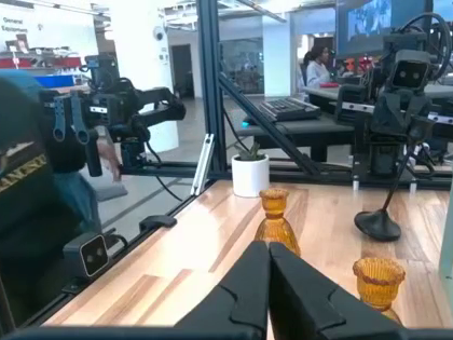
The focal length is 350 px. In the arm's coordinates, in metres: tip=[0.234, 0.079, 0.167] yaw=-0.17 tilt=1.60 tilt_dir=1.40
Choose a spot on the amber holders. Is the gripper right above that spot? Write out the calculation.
Amber holders: pixel (380, 283)
Where the gripper would land: below the picture
Offset right in the picture ≈ 0.095 m
Offset up in the picture ≈ 0.134 m
Picture right, in the arm's axes = (cos(yaw), sin(yaw)) = (cos(-0.17), sin(-0.17)) = (0.986, -0.169)
Picture up, in the arm's axes = (-sin(yaw), cos(yaw)) = (0.169, 0.986)
Move = offset right × picture right + offset up × picture up = 0.095 × (0.986, -0.169) + 0.134 × (0.169, 0.986) = (0.116, 0.116) m
Target = tip + move = (0.234, 0.079) + (0.116, 0.116) = (0.350, 0.195) m
Distance to move = √(0.116² + 0.116²) = 0.164 m
Lined up (within 0.02 m)? 0.164 ≥ 0.02, so no
